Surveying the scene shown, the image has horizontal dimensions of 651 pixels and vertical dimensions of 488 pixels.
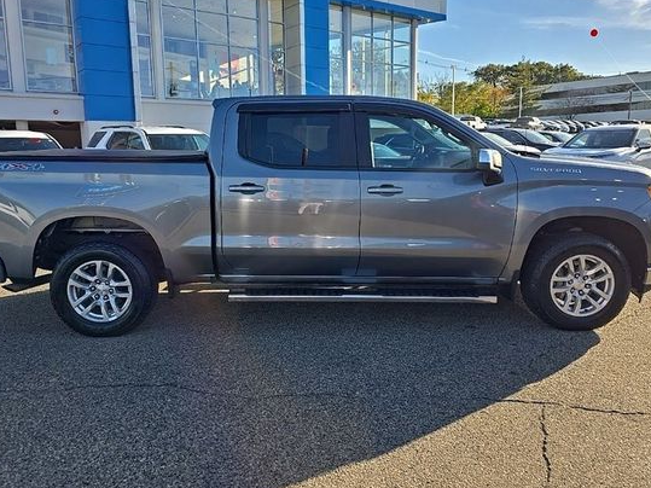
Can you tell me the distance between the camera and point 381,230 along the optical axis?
450cm

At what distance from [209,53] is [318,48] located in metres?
4.70

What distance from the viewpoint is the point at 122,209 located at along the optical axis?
4.41 meters

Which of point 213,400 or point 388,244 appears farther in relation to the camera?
point 388,244

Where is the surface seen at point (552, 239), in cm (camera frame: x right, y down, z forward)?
(199, -4, 463)

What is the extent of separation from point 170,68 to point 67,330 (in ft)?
58.4

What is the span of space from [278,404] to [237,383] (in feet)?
1.40

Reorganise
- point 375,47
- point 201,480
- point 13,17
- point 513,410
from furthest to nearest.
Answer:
point 375,47, point 13,17, point 513,410, point 201,480

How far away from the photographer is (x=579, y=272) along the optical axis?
4.60 metres

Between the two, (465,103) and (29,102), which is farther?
(465,103)

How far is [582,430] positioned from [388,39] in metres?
28.0

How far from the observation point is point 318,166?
4.48 m

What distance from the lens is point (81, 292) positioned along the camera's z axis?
4.55 m

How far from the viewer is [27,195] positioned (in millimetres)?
4359

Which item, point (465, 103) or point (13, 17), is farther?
point (465, 103)

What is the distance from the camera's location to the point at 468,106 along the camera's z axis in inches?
2582

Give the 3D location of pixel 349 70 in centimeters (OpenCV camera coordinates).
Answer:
(123, -888, 2654)

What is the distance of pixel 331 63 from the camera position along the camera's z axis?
25.9 metres

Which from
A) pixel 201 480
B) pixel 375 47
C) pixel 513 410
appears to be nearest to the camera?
pixel 201 480

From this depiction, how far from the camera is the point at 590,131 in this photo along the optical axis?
14.7m

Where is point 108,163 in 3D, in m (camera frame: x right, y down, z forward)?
(-1.84, -0.68, 4.38)

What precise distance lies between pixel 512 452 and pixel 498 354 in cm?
131

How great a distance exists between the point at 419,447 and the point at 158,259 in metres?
2.93
